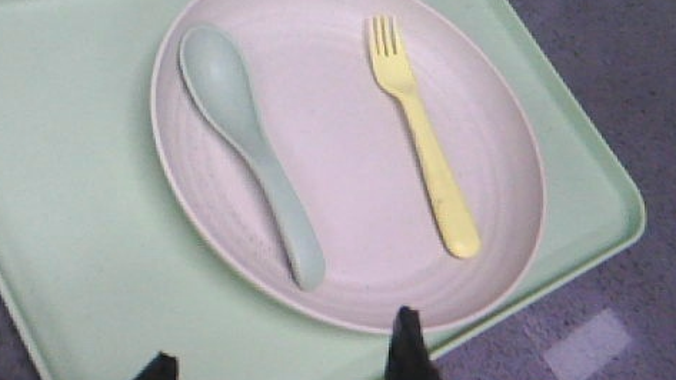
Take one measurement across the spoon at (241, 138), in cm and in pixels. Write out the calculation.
True size ≈ 14.9 cm
Edge pixels: (195, 25), (304, 289)
Size in pixels = sqrt((304 - 195)^2 + (289 - 25)^2) = 286 px
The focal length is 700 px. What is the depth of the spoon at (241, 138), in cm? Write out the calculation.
Distance from the camera = focal length * true size / size in pixels = 700 * 14.9 / 286 = 36.5 cm
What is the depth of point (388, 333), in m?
0.32
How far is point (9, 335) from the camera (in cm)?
28.8
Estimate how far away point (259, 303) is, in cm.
33.3
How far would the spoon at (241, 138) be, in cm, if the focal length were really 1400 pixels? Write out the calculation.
Distance from the camera = focal length * true size / size in pixels = 1400 * 14.9 / 286 = 72.9 cm
